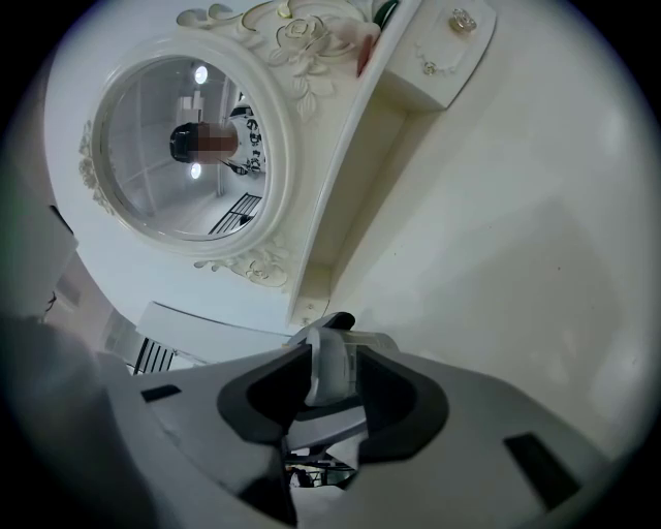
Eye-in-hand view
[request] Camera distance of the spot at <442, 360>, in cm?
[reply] 10 centimeters
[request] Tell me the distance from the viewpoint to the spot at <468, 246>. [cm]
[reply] 9 centimeters
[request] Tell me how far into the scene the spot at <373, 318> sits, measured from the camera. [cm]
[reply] 20 centimeters
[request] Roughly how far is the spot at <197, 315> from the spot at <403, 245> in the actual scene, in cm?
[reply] 122 centimeters
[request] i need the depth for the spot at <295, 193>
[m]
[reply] 0.28 meters
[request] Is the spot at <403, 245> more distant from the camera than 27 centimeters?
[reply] no
